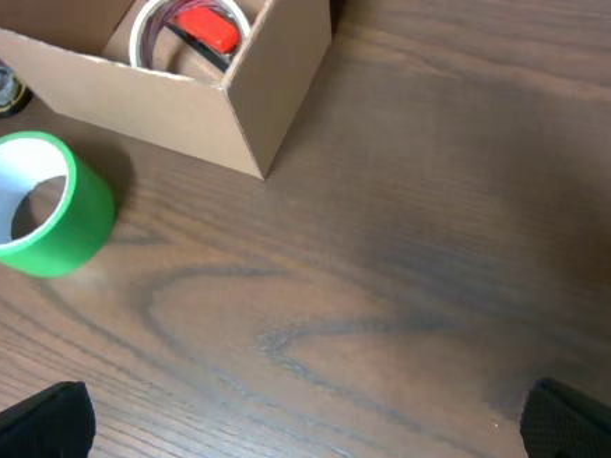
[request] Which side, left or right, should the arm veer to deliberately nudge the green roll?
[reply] Left
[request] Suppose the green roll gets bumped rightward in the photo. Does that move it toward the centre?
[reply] Yes
